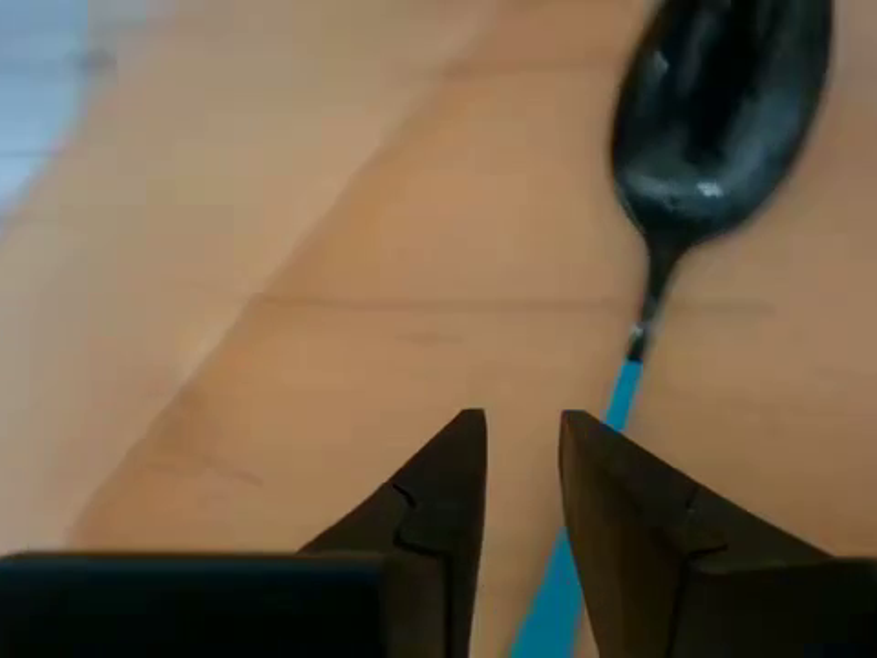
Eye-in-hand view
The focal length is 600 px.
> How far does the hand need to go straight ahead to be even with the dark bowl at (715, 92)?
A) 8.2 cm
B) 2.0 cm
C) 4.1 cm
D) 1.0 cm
C
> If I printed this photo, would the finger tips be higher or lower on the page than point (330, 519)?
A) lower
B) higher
B
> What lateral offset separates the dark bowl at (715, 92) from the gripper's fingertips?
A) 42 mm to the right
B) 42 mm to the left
A
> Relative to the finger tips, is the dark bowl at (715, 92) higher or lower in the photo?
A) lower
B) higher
B
